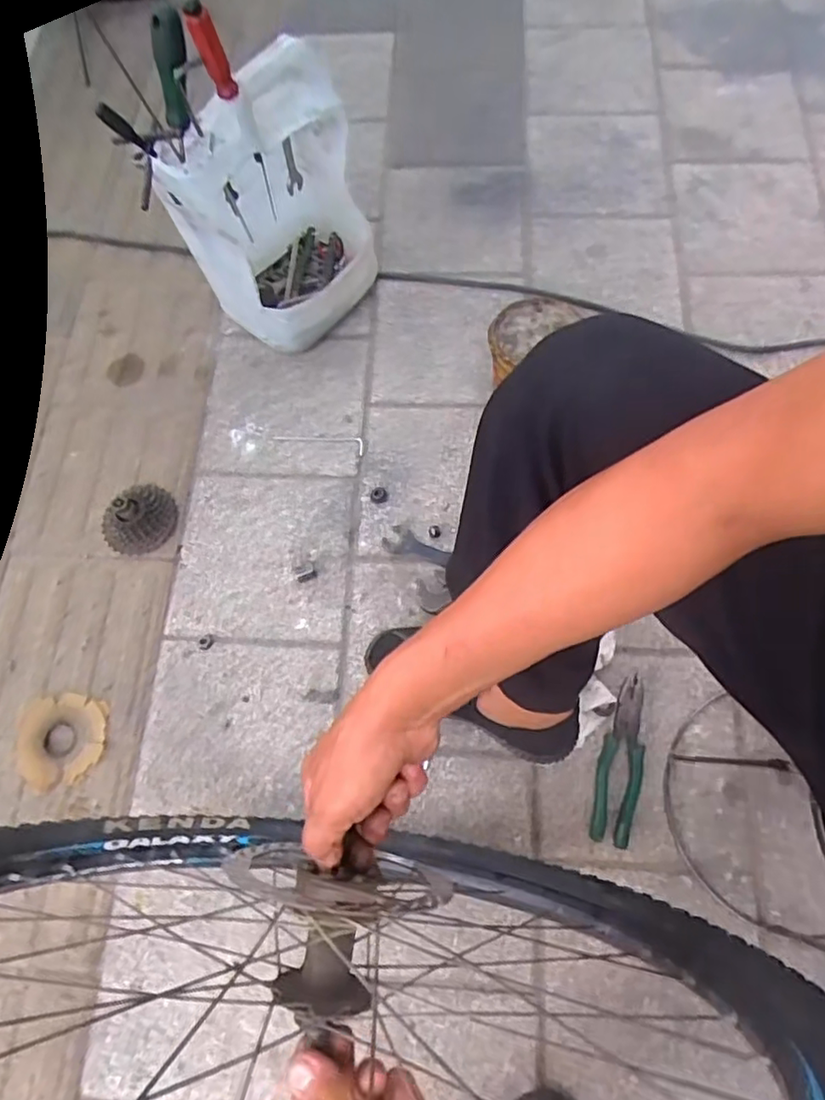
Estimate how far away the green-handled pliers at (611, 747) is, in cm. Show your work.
Opposite edges: (640, 679), (612, 842)
Physical size across the line of sight ≈ 20.2 cm
Apparent size = √((640 - 612)² + (842 - 679)²) = 165 px
Focal length ≈ 610 px
Depth = focal length × physical size / apparent size = 610 × 20.2 / 165 = 74.7 cm
